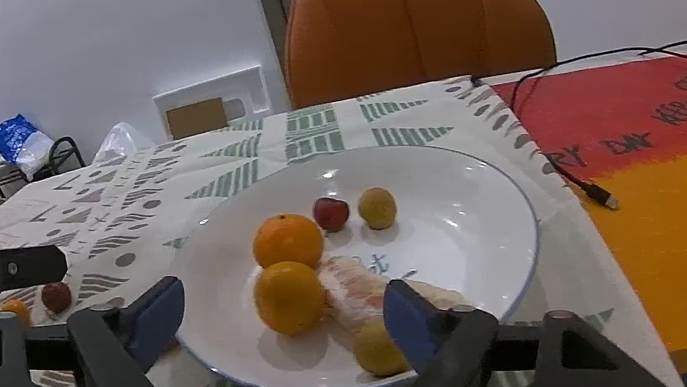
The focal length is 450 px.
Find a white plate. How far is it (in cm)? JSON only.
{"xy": [481, 202], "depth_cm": 25.6}
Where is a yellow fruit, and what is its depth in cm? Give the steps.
Pixel: (376, 208)
Edges: (377, 187), (377, 230)
Size in pixels = 230 - 187 = 43 px
Actual size ≈ 2.8 cm
Distance from the camera = focal length * actual size / size in pixels = 450 * 2.8 / 43 = 29.3 cm
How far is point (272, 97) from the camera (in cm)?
181.8
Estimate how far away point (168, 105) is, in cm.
182.6
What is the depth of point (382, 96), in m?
0.533
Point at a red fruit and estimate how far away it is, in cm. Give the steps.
Pixel: (331, 214)
Edges: (312, 215), (349, 215)
Size in pixels = 349 - 312 = 37 px
Actual size ≈ 2.5 cm
Distance from the camera = focal length * actual size / size in pixels = 450 * 2.5 / 37 = 30.4 cm
